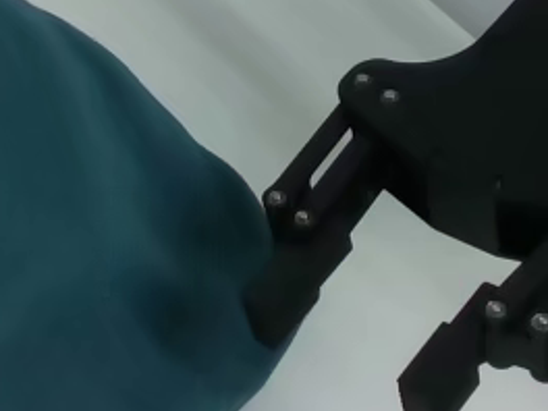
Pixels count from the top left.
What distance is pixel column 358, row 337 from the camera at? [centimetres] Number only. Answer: 45.4
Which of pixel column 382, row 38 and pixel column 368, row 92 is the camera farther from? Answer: pixel column 382, row 38
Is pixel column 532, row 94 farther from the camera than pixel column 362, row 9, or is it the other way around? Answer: pixel column 362, row 9
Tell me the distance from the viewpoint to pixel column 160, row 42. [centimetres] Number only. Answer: 52.3
